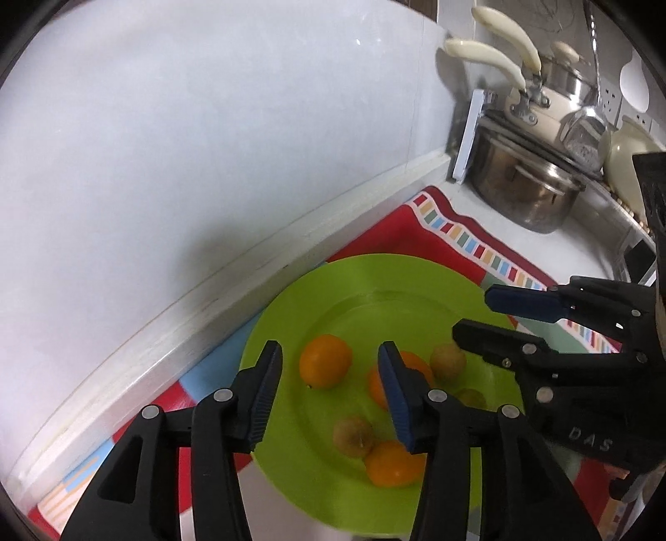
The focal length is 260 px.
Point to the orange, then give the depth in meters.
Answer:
[326,362], 0.152 meters

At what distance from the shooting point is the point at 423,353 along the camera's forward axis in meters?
0.179

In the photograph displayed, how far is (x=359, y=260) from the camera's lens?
0.218 m

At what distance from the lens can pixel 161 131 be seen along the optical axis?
8.1 centimetres

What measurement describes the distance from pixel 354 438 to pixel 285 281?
123mm

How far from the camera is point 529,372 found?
7.3 centimetres

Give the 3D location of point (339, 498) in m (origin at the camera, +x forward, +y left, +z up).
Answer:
(0.109, -0.005, -0.126)

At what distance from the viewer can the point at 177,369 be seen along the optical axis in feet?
0.486

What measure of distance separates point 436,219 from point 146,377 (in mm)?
325

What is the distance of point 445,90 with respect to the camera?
0.768ft

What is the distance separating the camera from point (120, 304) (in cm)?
10.9

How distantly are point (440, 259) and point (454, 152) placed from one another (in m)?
0.222

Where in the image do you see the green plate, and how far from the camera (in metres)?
[375,271], 0.214 metres

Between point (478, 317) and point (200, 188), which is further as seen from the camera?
point (478, 317)

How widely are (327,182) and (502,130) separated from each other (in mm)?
268

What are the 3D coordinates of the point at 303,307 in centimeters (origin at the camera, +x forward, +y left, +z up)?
(19.1, 2.0, -1.9)

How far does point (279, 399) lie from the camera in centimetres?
15.1

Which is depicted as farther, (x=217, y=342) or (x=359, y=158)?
(x=359, y=158)

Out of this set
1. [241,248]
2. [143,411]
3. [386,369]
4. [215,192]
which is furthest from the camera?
[241,248]
